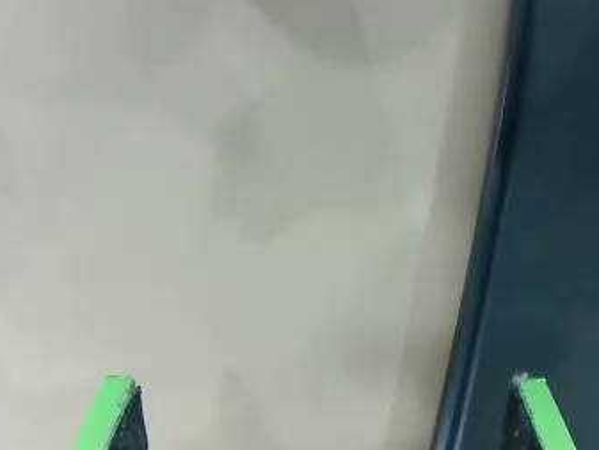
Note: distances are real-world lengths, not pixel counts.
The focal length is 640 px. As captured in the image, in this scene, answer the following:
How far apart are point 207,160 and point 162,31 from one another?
0.047 metres

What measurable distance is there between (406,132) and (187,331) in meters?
0.103

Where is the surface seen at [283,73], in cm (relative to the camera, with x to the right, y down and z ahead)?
(-0.6, -5.1, 21.4)

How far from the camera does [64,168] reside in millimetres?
207

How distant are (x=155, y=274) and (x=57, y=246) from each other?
0.116ft

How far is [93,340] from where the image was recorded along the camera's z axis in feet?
0.699

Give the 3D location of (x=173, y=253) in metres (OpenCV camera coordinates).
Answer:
(-0.043, 0.010, 0.214)

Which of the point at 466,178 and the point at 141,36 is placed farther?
the point at 466,178

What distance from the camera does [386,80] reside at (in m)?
0.219

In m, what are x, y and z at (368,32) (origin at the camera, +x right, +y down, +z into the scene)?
(0.024, -0.067, 0.217)

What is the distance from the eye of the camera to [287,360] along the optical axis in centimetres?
22.3

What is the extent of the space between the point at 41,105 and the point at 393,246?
5.18 inches

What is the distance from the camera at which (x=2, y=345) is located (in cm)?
20.9

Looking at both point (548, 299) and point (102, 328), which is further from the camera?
point (548, 299)

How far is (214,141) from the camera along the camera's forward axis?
21.3 centimetres

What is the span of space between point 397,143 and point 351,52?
0.117ft

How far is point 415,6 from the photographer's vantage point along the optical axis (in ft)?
0.717

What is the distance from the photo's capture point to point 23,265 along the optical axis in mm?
208

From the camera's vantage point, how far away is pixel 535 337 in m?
0.234

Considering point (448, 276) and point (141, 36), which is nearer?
point (141, 36)

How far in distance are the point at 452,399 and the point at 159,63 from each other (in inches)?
6.12
